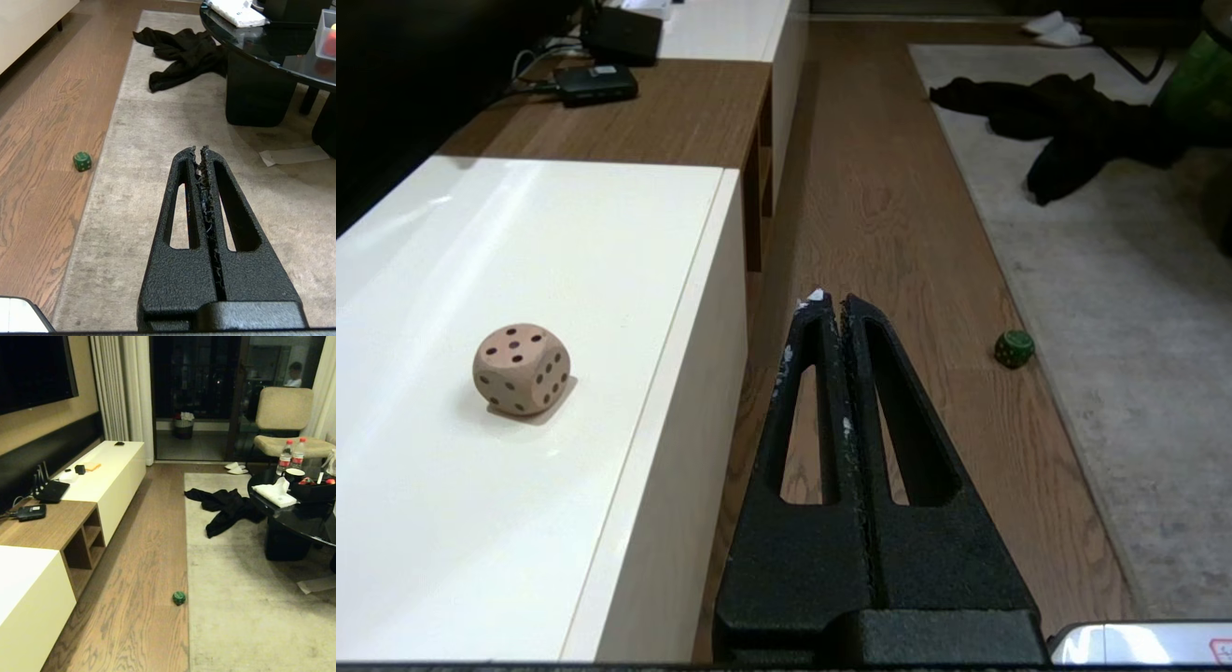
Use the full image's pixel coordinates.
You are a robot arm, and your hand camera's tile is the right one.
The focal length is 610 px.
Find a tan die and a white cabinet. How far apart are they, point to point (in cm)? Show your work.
Tan die: at (521, 368), depth ~ 38.3 cm
White cabinet: at (373, 504), depth ~ 36.7 cm
Difference in the image plane ~ 11.5 cm
Depth difference = 38.3 - 36.7 = 1.6 cm
Distance = sqrt(difference in the image plane**2 + depth difference**2) = sqrt(11.5**2 + 1.6**2) = 11.6 cm
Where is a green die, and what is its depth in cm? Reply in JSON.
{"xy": [1013, 348], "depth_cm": 100.3}
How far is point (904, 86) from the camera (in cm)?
196.0
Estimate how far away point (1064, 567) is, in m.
0.76
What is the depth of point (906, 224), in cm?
135.0
